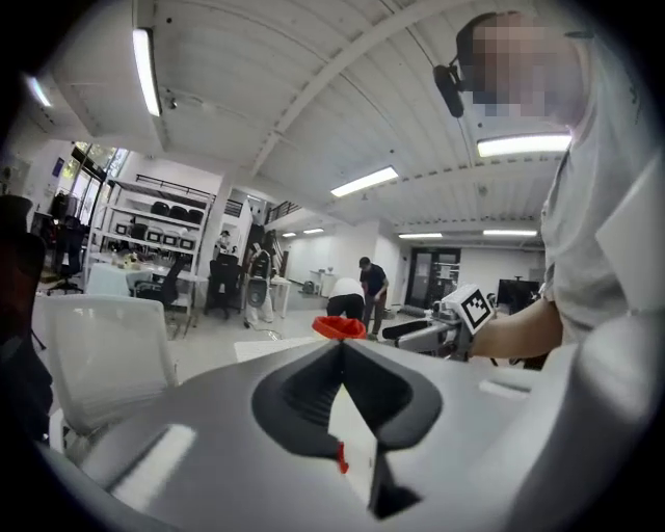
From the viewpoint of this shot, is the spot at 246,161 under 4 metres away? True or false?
True

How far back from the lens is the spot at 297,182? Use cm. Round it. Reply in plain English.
Relative to the camera, the spot at 297,182 sits at a depth of 310 centimetres.

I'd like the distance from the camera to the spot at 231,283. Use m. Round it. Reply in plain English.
Looking through the camera, the spot at 231,283 is about 2.33 metres away.

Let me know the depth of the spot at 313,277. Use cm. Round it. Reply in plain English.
The distance between the lens and the spot at 313,277 is 539 centimetres.

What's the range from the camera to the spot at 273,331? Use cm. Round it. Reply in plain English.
The z-distance from the camera to the spot at 273,331 is 233 centimetres.

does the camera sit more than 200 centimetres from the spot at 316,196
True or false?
True

